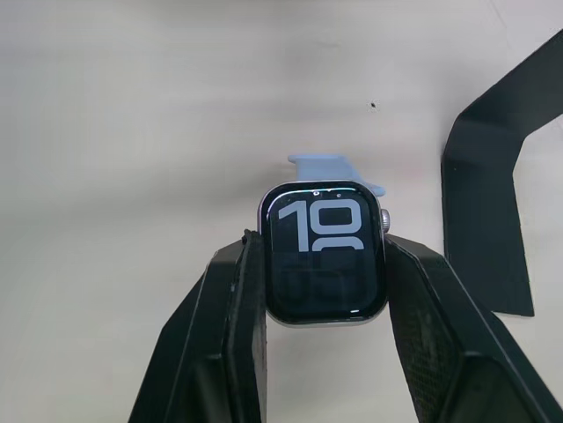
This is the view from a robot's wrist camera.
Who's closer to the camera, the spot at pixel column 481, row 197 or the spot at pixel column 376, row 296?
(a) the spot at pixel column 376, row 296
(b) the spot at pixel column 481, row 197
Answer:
a
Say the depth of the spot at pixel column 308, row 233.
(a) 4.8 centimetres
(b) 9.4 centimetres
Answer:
b
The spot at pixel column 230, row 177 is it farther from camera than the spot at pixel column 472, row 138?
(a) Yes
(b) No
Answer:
b
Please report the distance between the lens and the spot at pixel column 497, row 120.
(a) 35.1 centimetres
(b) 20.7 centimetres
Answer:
b
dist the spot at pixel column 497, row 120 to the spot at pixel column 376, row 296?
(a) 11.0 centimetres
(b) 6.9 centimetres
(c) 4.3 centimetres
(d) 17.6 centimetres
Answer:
d
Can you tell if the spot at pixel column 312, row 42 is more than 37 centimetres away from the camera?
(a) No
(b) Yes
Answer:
a
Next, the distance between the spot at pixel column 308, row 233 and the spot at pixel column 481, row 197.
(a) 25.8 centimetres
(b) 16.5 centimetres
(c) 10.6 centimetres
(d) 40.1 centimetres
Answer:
b
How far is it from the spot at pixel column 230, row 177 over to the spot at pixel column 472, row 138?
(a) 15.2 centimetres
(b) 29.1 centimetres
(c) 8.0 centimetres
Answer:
a
